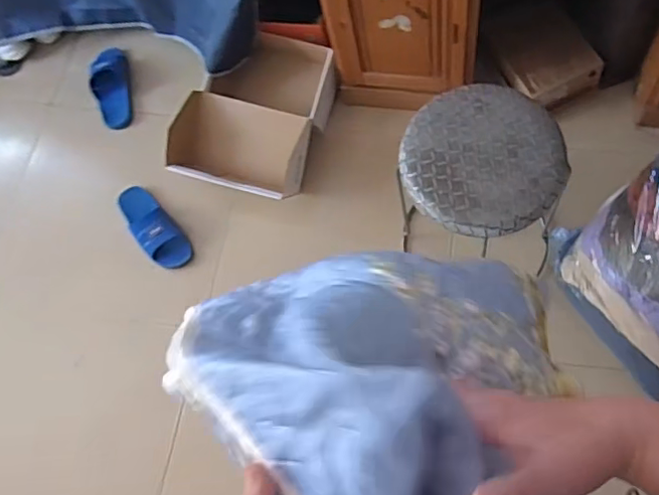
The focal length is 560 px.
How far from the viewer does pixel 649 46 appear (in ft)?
4.24

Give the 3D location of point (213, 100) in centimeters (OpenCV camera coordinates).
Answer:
(-27.7, -37.7, 153.8)

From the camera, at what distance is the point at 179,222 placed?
1.62 metres

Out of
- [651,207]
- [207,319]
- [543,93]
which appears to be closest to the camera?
[207,319]

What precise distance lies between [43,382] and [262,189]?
2.633 feet

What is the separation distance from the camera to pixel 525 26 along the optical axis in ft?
4.45

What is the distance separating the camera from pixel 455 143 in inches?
38.91

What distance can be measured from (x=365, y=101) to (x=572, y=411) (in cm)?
133.7

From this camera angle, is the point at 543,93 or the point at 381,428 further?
the point at 543,93

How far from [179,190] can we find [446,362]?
1.29 meters

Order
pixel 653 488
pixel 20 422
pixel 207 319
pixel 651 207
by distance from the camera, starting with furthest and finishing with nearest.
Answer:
pixel 20 422, pixel 651 207, pixel 207 319, pixel 653 488

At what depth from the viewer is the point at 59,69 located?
5.719 ft

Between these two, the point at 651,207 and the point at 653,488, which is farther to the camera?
the point at 651,207

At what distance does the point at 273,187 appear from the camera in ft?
5.36

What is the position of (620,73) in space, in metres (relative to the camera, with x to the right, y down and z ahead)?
(0.793, -0.473, 1.422)

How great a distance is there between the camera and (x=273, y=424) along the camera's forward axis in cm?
32.1

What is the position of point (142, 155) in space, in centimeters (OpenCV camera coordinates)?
(-48.4, -24.8, 165.7)

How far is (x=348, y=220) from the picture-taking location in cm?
165.2

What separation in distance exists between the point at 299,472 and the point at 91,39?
5.489ft

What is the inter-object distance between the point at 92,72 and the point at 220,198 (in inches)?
20.05

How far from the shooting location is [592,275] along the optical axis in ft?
3.73

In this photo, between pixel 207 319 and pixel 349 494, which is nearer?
pixel 349 494

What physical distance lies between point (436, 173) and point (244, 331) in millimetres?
610
